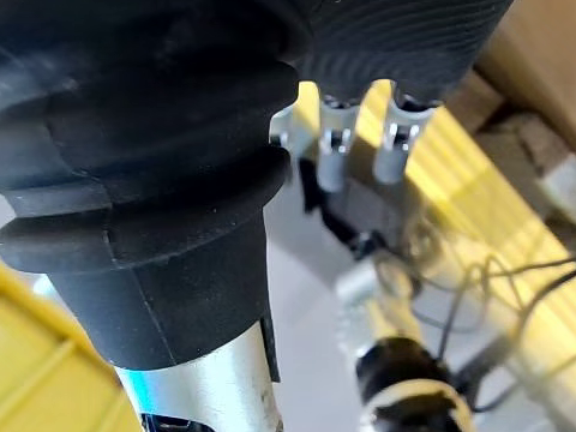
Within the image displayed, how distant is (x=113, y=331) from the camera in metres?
0.077

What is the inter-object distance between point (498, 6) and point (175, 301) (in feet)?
0.326

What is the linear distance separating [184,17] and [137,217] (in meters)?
0.032

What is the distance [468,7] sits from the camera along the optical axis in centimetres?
8.2

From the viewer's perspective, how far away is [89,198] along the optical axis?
61 mm

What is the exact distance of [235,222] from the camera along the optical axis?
6.8 cm

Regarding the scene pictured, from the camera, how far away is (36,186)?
6.0 cm

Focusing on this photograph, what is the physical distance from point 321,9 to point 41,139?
5.6 cm

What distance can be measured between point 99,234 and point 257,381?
0.060 metres

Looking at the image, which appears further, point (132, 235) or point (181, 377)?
point (181, 377)

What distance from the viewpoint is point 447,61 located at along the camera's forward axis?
105mm

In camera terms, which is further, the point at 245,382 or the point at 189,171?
the point at 245,382

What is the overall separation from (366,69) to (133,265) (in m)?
0.086

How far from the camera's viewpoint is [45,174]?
5.7 centimetres

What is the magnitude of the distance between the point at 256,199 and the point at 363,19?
0.160 feet

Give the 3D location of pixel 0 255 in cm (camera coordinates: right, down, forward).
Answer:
(-5.5, 0.7, 6.8)

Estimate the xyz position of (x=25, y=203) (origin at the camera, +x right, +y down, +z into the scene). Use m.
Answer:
(-0.046, -0.002, 0.063)

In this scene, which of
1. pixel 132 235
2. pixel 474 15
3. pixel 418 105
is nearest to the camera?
pixel 132 235

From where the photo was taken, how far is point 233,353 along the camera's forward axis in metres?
0.088

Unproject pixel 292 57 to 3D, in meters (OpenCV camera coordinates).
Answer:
(0.001, -0.031, 0.072)

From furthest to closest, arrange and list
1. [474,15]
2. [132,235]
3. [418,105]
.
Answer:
[418,105] > [474,15] > [132,235]

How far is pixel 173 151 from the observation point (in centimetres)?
5.7

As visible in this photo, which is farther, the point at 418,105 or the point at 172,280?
the point at 418,105
